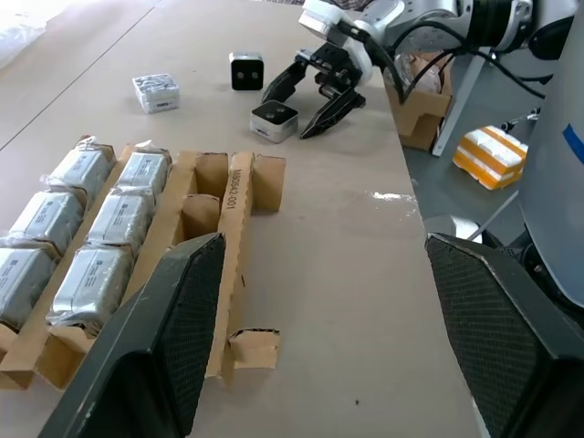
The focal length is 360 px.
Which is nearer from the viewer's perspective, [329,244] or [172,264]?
[172,264]

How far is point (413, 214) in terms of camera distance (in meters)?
0.303

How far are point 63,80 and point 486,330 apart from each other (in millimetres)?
473

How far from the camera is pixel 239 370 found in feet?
0.635

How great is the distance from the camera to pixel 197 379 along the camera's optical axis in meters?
0.075

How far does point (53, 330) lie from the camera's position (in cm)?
16.9

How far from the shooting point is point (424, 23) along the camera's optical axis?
35.2 cm

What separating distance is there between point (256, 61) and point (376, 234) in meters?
0.238

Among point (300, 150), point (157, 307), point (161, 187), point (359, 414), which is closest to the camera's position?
point (157, 307)

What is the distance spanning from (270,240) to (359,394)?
4.75 inches

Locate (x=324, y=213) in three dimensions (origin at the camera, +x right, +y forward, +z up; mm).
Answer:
(26, 295, 7)

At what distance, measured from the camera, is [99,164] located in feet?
0.837

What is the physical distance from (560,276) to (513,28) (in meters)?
0.243

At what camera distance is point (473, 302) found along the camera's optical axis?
0.078 metres

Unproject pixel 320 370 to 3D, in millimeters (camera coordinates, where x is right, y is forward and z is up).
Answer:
(16, 197, -83)

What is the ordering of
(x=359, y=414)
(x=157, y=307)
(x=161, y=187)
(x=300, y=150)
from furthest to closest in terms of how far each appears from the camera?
(x=300, y=150), (x=161, y=187), (x=359, y=414), (x=157, y=307)

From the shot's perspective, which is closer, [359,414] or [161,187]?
[359,414]

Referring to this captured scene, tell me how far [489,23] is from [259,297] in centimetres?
34.8

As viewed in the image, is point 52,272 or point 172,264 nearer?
point 172,264

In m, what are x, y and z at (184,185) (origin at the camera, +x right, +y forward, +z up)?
(-0.078, 0.259, 0.026)

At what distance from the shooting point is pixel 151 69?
42.4 cm

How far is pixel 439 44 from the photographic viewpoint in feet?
1.222

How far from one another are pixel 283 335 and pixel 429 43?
1.106 ft
